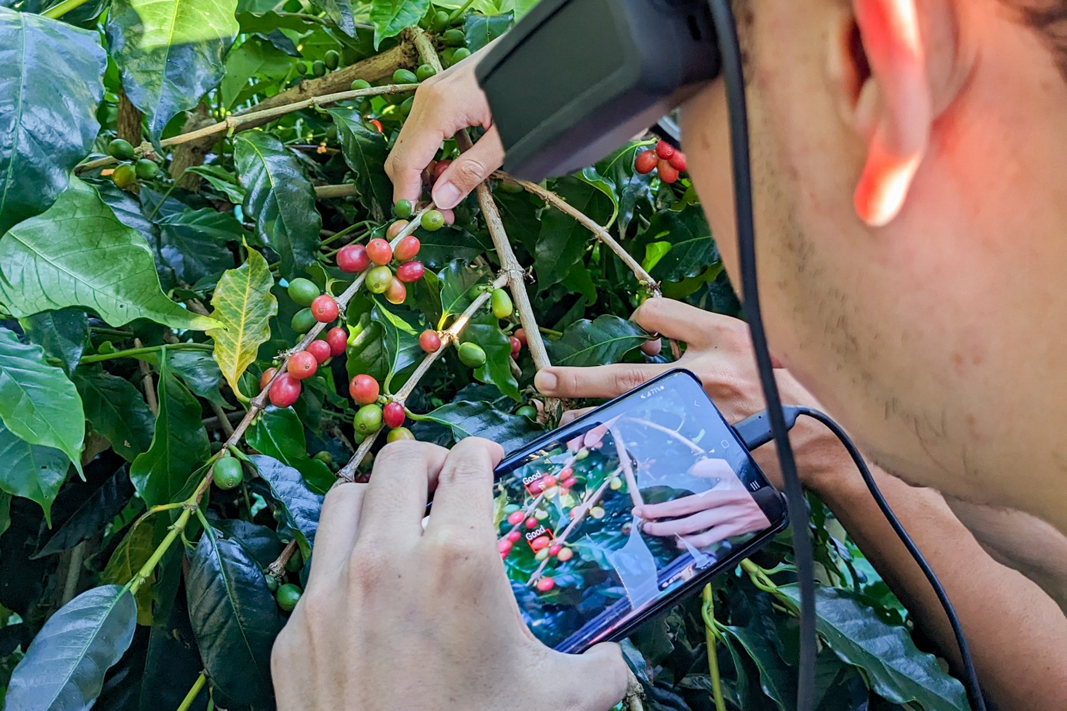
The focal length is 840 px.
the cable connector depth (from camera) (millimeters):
405
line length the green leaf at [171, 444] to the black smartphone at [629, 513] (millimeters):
215
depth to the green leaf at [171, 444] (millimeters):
393
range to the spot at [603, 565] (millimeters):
364
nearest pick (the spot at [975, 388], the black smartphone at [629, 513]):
spot at [975, 388]
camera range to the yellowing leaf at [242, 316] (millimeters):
387
